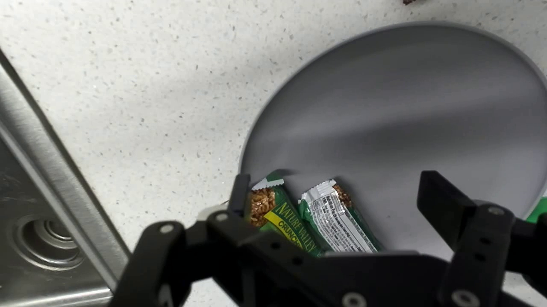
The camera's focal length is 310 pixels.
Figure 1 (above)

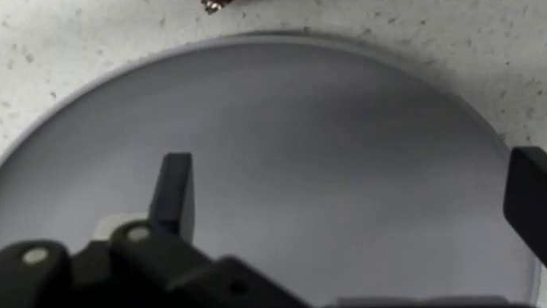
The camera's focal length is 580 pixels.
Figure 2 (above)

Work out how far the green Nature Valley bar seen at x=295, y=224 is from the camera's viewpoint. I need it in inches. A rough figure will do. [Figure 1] Around 11 in.
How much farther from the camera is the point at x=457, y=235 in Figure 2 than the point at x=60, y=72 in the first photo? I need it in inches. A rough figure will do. 2 in.
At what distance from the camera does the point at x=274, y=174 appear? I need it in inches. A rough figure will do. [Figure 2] Around 10 in.
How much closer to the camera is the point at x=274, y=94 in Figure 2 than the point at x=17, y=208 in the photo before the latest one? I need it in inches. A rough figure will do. 9 in.
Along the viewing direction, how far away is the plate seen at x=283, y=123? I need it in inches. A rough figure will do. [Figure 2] Around 10 in.
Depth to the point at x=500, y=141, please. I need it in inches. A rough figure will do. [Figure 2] Around 10 in.
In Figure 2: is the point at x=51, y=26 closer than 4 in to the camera No.
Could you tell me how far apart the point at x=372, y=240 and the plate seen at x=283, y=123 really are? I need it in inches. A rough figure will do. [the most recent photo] Around 3 in.
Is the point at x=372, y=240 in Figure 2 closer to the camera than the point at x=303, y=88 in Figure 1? No.
